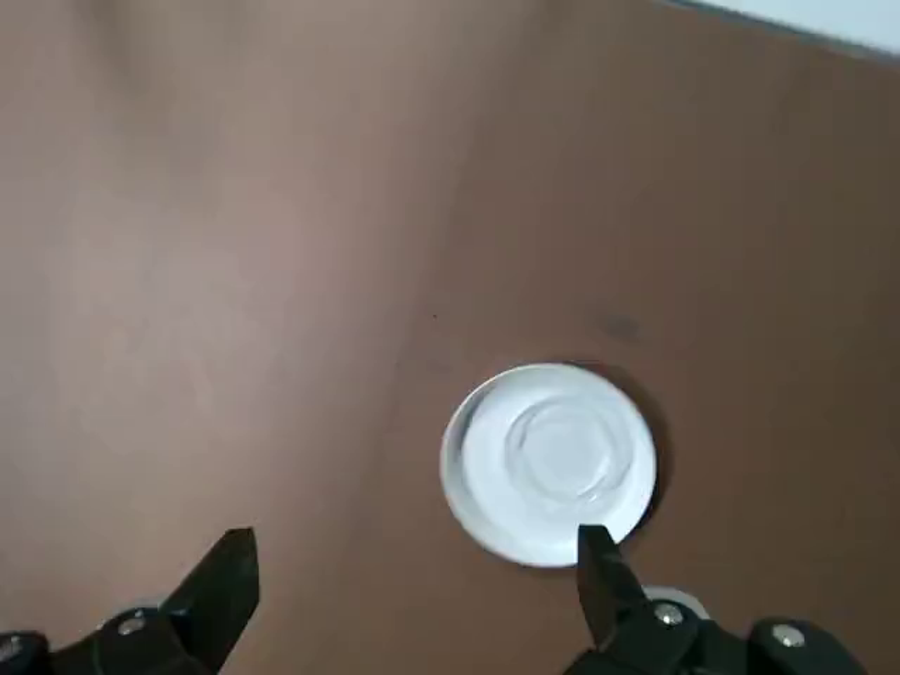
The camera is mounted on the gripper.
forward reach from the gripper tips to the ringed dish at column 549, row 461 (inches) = 12.9
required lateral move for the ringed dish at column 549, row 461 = right
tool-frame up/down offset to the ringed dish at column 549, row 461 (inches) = 3.7 down
